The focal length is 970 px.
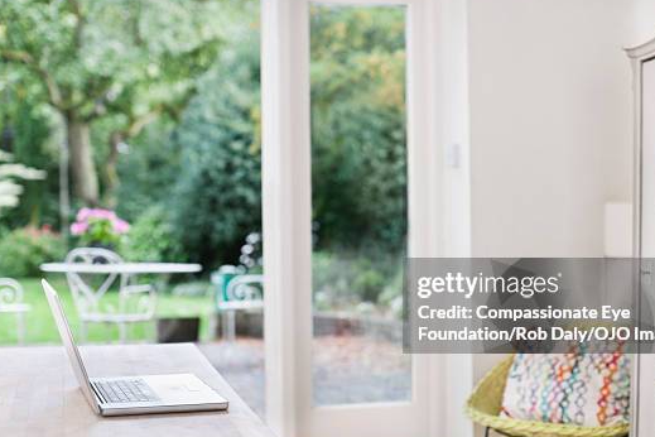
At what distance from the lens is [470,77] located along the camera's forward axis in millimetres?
3980

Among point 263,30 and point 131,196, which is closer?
point 263,30

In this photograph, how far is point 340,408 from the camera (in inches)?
170

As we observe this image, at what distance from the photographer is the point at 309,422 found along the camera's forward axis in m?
4.27

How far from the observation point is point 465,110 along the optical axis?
13.1 feet

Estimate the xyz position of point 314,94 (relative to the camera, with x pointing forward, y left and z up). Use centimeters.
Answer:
(430, 6, 55)

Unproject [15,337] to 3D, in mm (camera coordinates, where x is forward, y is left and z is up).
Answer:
(7505, 2409, -922)

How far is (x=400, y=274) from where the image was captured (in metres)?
4.43

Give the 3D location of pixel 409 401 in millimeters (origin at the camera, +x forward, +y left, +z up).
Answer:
(4380, -371, -824)

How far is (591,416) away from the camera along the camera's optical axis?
3.47 meters

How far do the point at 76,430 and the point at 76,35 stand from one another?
5839mm

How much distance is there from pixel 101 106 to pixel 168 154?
2.09 feet

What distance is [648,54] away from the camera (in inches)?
128

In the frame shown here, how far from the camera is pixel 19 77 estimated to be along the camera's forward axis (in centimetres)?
729

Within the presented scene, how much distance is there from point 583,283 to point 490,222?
19.1 inches

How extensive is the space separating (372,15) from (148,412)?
9.01 feet

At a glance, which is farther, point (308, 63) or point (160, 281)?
point (160, 281)

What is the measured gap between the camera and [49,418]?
1932mm

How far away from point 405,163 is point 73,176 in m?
4.07

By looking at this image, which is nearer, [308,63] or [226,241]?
[308,63]

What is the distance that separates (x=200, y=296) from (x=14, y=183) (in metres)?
1.68
